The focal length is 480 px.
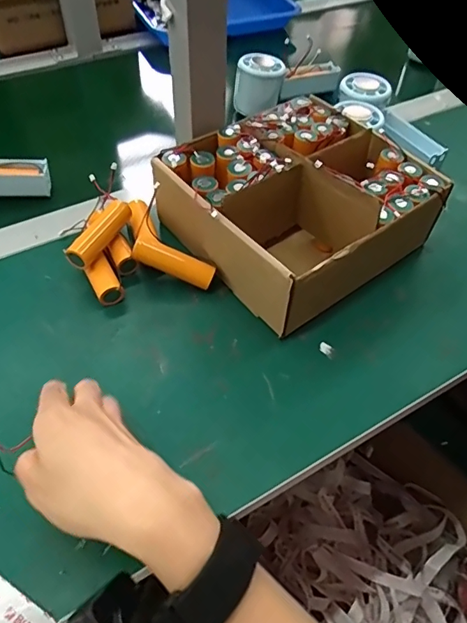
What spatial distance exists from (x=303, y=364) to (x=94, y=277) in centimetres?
18.8

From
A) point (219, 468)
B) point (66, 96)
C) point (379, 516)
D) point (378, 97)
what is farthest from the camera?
point (379, 516)

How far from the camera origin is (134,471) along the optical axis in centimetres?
23.9

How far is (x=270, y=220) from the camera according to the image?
43.1 centimetres

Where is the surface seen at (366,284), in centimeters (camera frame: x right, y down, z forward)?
(12.1, -2.5, 43.6)

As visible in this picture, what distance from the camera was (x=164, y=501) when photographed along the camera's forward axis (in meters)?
0.229

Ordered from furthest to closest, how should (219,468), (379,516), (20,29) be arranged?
(379,516), (20,29), (219,468)

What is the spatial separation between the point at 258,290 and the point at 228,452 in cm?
14.3

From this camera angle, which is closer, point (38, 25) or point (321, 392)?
point (321, 392)

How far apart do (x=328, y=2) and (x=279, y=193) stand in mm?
593

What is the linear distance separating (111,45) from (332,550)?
2.675ft

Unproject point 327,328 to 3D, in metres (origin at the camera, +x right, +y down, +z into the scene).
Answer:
(0.079, 0.014, 0.404)

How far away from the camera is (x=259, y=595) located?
22.2cm

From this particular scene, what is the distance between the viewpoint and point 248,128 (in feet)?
1.461

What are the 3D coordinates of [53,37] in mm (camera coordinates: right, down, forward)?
(-256, -389, 680)

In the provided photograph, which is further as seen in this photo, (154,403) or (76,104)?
(76,104)

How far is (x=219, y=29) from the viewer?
40.5cm

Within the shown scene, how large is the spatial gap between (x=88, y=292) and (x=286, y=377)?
184 mm

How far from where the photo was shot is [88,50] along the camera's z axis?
0.686 m

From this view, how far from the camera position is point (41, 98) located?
71.1 centimetres

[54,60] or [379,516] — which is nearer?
[54,60]

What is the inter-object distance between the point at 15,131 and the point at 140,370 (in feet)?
1.831

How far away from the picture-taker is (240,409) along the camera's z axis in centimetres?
35.4
